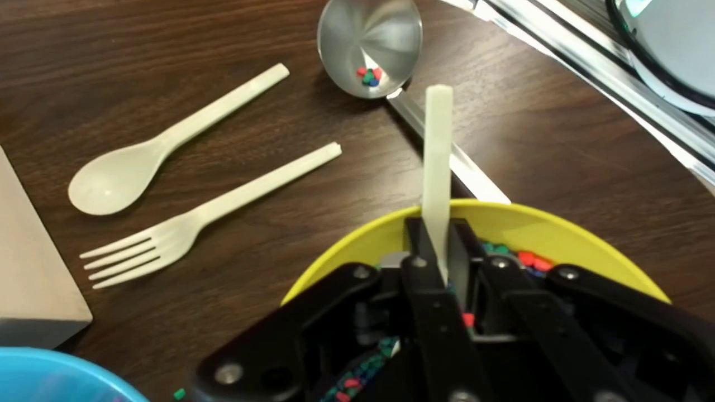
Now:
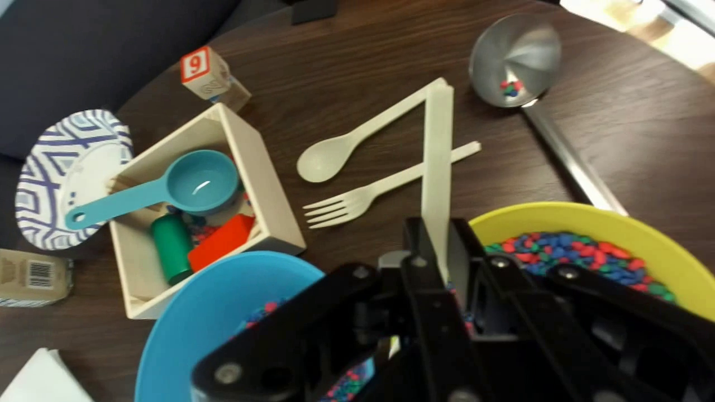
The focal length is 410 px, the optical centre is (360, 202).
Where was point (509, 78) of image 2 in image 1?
[367, 63]
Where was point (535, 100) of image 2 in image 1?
[400, 90]
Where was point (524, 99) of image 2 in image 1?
[387, 88]
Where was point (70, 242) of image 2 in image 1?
out of view
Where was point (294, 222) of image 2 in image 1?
[69, 281]
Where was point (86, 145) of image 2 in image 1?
out of view
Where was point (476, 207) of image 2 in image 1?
[346, 227]
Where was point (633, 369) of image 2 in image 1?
on the gripper
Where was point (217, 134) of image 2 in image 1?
out of view
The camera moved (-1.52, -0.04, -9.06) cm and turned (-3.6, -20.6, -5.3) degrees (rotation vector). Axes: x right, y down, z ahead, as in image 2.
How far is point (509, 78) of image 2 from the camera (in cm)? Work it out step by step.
Same point in image 1: (367, 63)
Lens distortion: small
Without the rotation = (367, 63) rotated by (3.6, 20.6, 5.3) degrees = (540, 29)
Disparity in y = 29 - 78 = -49 px
Pixels from centre = 29 - 202 = -173 px
Depth = (focal length · move down - pixels from centre · move ahead) / disparity = (410 · (-0.04) - (-173) · (-9.06)) / (-49) = (-16.4 - 1567.38) / (-49) = -1583.78 / (-49) = 32.3 cm
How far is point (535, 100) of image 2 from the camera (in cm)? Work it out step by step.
Same point in image 1: (400, 90)
Lens distortion: small
Without the rotation = (400, 90) rotated by (3.6, 20.6, 5.3) degrees = (578, 59)
Disparity in x = 578 - 535 = 43 px
Pixels from centre = 578 - 360 = 218 px
Depth = (focal length · move right - pixels from centre · move ahead) / disparity = (410 · (-1.52) - 218 · (-9.06)) / 43 = (-623.2 - (-1975.08)) / 43 = 1351.88 / 43 = 31.4 cm
